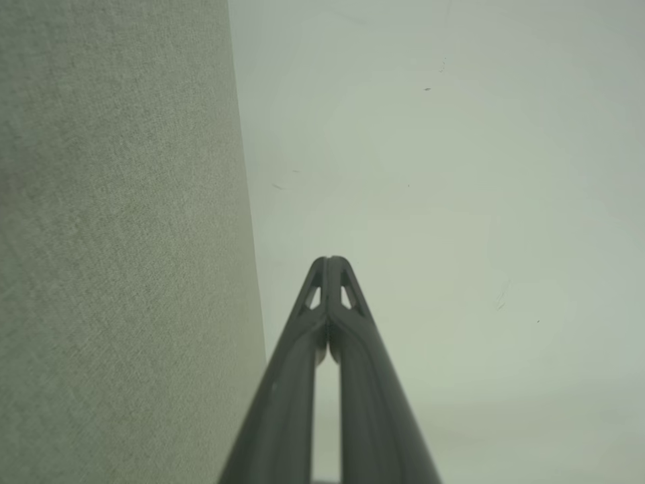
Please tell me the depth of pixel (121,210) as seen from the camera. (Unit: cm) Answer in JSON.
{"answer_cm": 14.1}

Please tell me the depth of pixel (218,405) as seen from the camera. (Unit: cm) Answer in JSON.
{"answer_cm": 31.3}

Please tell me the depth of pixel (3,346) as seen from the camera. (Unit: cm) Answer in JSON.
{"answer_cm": 9.7}

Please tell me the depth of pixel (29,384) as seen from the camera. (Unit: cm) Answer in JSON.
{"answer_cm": 10.8}

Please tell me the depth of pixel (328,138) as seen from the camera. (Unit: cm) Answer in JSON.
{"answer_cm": 51.8}

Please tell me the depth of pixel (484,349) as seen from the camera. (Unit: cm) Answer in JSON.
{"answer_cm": 74.8}

